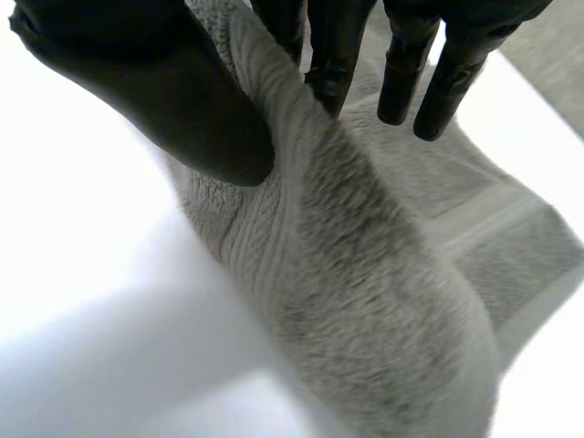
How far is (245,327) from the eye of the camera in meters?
0.293

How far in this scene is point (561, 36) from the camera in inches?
22.35

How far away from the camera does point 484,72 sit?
1.869ft

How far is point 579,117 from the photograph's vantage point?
0.558 m

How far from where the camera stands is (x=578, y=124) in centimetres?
56.0

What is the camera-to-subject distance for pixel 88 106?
34.7cm
